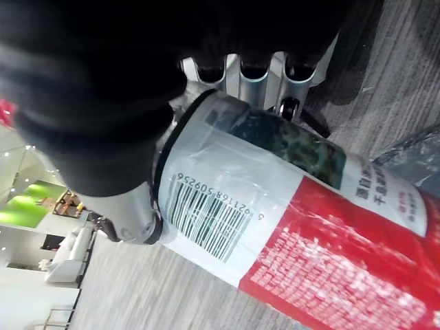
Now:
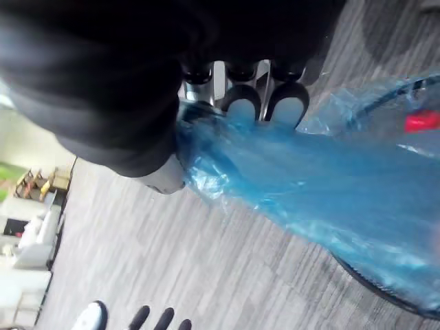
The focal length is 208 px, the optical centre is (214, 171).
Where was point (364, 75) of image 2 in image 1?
[426, 90]
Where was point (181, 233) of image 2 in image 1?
[192, 275]
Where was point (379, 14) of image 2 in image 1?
[437, 9]
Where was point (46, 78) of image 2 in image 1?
on the gripper
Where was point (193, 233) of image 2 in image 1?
[205, 278]
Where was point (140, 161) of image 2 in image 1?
on the gripper
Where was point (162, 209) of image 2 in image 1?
hidden
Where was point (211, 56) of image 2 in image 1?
on the gripper
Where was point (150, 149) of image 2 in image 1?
on the gripper
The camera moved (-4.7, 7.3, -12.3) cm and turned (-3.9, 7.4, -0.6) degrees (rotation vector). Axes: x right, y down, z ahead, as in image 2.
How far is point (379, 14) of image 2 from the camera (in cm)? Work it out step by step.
Match in image 1: (437, 9)
Lens distortion: too large to triangulate
Estimated depth ≈ 52.4 cm
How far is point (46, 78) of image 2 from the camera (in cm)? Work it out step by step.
Match in image 1: it moves with the camera, so can't triangulate
Estimated depth ≈ 4.0 cm
